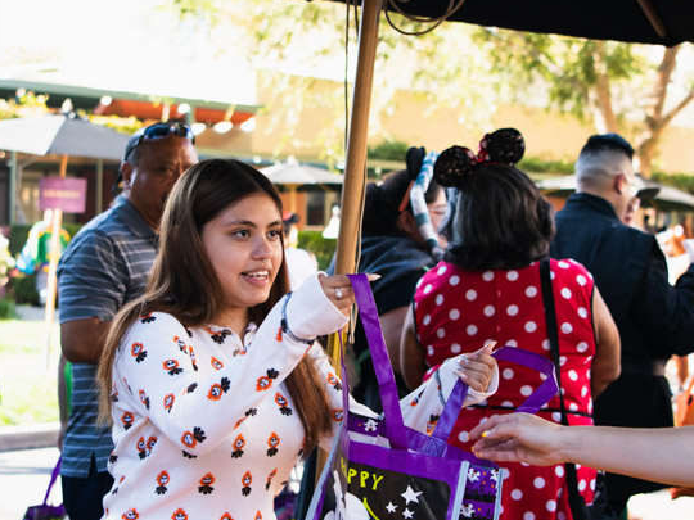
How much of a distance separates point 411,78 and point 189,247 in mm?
16159

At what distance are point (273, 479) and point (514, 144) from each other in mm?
1683

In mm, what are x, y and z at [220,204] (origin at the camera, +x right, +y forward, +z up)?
(-266, 2470, 115)

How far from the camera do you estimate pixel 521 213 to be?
3474mm

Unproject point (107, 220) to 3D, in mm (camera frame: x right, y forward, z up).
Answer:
(-730, 3597, 118)

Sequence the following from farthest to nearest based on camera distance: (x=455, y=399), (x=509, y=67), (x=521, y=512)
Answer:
(x=509, y=67) → (x=521, y=512) → (x=455, y=399)

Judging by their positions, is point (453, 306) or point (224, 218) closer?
point (224, 218)

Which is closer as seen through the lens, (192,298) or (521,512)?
(192,298)

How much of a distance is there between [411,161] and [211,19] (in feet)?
44.2

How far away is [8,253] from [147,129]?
1690cm

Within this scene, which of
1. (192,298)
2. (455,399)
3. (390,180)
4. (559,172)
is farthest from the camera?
(559,172)

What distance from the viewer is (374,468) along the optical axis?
1896mm

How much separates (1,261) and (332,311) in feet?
56.2

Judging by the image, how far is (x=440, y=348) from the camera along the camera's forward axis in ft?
11.6

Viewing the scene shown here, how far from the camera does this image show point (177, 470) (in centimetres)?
232

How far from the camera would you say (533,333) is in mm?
3439

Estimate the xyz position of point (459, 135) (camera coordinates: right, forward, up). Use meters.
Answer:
(2.63, 26.62, 2.89)

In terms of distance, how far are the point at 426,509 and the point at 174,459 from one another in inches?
27.4

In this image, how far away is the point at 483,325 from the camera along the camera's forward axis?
3474mm

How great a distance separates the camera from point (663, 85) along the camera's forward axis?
697 inches

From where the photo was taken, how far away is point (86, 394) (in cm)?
350

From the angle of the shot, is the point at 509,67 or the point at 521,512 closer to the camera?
the point at 521,512

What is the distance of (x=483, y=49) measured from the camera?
17263mm
